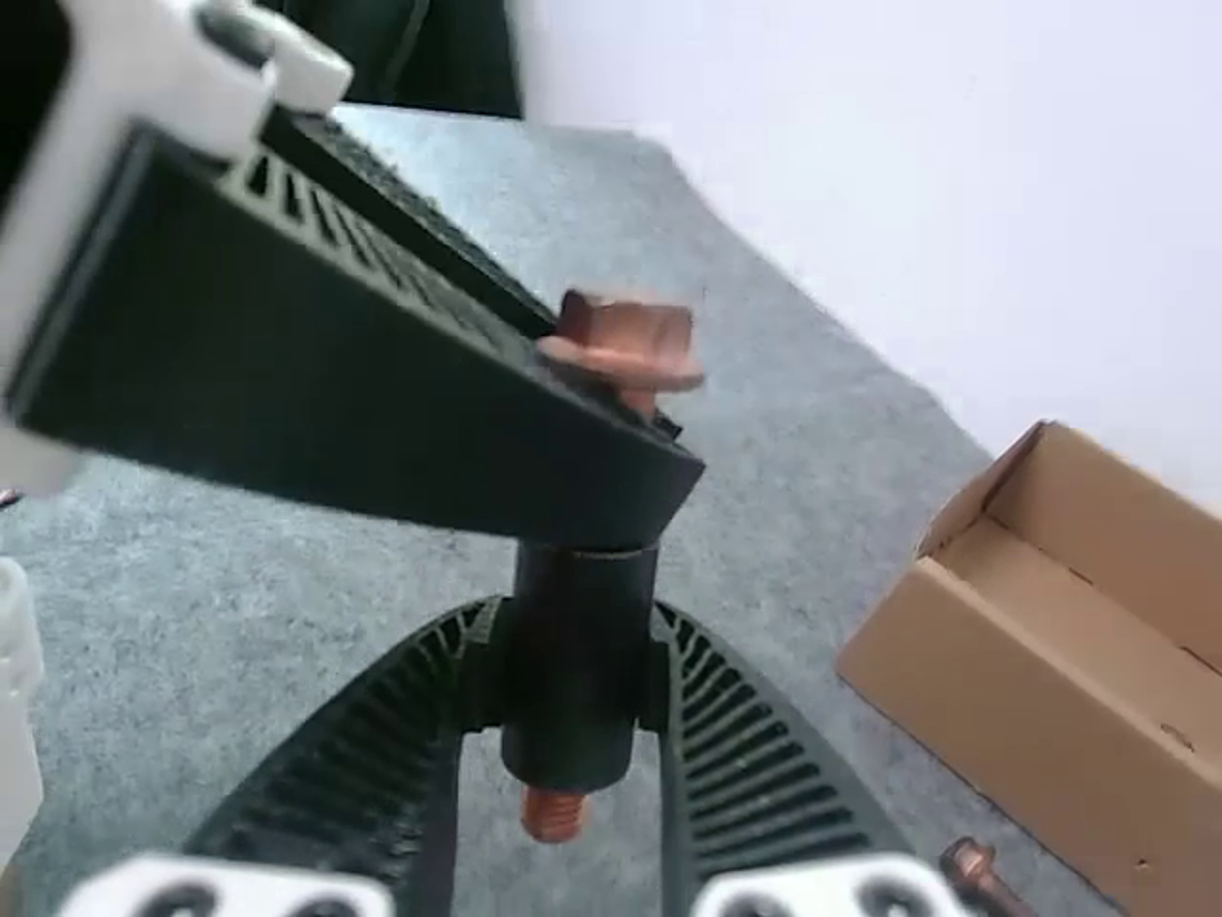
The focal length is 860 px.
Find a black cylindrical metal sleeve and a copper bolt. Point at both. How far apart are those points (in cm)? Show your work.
Black cylindrical metal sleeve: pixel (575, 621), depth ~ 11.6 cm
Copper bolt: pixel (554, 816), depth ~ 13.0 cm
Offset across the image ~ 3.2 cm
Depth offset = 13.0 - 11.6 = 1.4 cm
Straight-line distance = sqrt(offset across the image**2 + depth offset**2) = sqrt(3.2**2 + 1.4**2) = 3.5 cm
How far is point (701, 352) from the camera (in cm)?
51.5
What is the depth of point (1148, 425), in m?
0.47
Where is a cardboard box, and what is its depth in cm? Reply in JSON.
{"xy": [1028, 715], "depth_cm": 30.0}
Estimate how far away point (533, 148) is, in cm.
67.8
